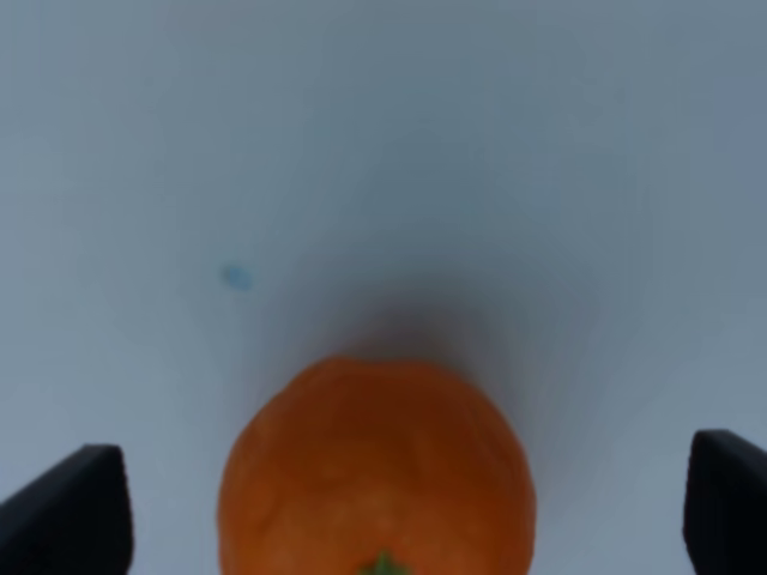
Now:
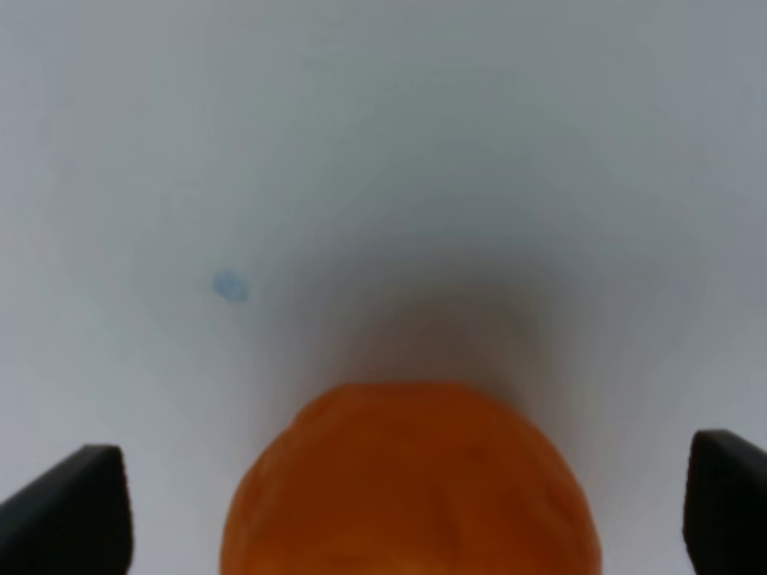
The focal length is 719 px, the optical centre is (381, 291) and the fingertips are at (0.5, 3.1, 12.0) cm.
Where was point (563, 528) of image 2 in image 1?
[503, 470]
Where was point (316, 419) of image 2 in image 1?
[307, 383]
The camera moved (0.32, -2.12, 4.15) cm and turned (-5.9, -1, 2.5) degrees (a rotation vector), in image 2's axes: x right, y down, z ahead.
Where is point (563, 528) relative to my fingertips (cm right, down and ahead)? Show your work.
Match in image 1: (503, 470)
Lens distortion: small
Without the rotation = (503, 470) rotated by (5.9, 1, -2.5) degrees = (519, 388)
Shift in y = 388 - 528 = -140 px
Pixels from centre = 388 - 291 = 97 px
Depth = (focal length * move down - pixels from centre * move ahead) / shift = (719 * (-2.12) - 97 * 4.15) / (-140) = (-1524.28 - 402.55) / (-140) = -1926.83 / (-140) = 13.8 cm
Right of the camera = (x - centre x) * depth / focal length = (563 - 381) * 13.8 / 719 = 3.5 cm
Down from the camera = (y - centre y) * depth / focal length = (528 - 291) * 13.8 / 719 = 4.5 cm
Offset = (right, down, depth) - fingertips = (3.5, 4.5, 13.8) - (0.5, 3.1, 12.0) = (3.0, 1.4, 1.8) cm
Between the fingers? no
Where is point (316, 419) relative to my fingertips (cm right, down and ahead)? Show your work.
Match in image 1: (307, 383)
Lens distortion: small
Without the rotation = (307, 383) rotated by (5.9, 1, -2.5) degrees = (323, 311)
Shift in y = 311 - 419 = -108 px
Pixels from centre = 311 - 291 = 20 px
Depth = (focal length * move down - pixels from centre * move ahead) / shift = (719 * (-2.12) - 20 * 4.15) / (-108) = (-1524.28 - 83) / (-108) = -1607.28 / (-108) = 14.9 cm
Right of the camera = (x - centre x) * depth / focal length = (316 - 381) * 14.9 / 719 = -1.3 cm
Down from the camera = (y - centre y) * depth / focal length = (419 - 291) * 14.9 / 719 = 2.7 cm
Offset = (right, down, depth) - fingertips = (-1.3, 2.7, 14.9) - (0.5, 3.1, 12.0) = (-1.8, -0.4, 2.9) cm
Between the fingers? no
